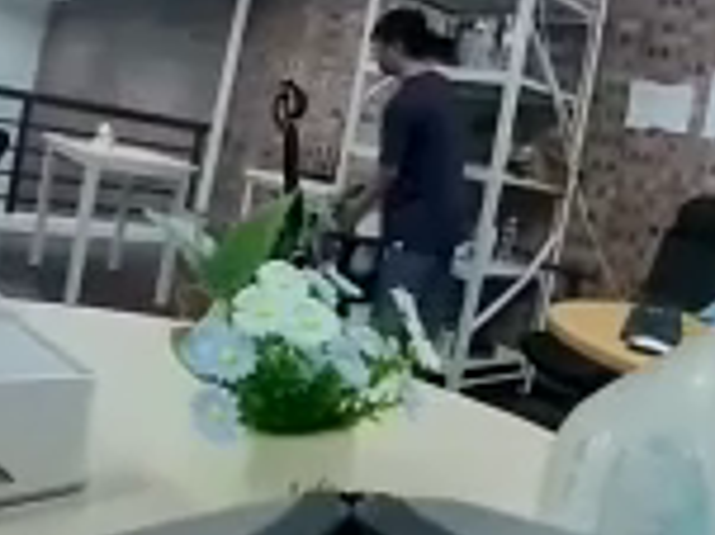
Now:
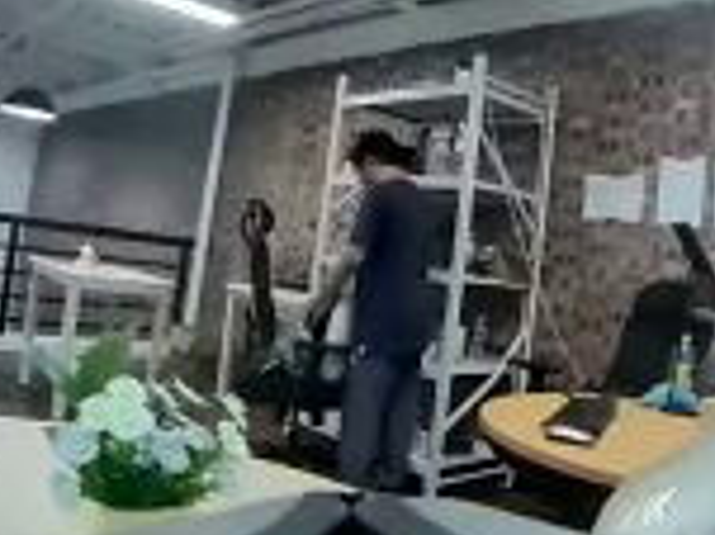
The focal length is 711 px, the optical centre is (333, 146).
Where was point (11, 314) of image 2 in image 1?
[24, 194]
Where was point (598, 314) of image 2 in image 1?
[634, 224]
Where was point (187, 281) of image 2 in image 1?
[201, 166]
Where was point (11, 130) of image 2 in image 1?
[20, 5]
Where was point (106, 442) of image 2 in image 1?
[267, 348]
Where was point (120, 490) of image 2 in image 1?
[279, 410]
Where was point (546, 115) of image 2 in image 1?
[596, 16]
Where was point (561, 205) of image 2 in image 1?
[602, 110]
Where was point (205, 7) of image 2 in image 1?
out of view
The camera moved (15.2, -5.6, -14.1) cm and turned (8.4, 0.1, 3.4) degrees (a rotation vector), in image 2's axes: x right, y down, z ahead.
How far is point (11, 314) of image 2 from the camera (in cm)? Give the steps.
Match in image 1: (24, 194)
Lens distortion: too large to triangulate
Depth by eye ~ 456.6 cm
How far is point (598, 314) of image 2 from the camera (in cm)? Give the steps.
Match in image 1: (634, 224)
Lens distortion: too large to triangulate
Depth by eye ~ 298.7 cm
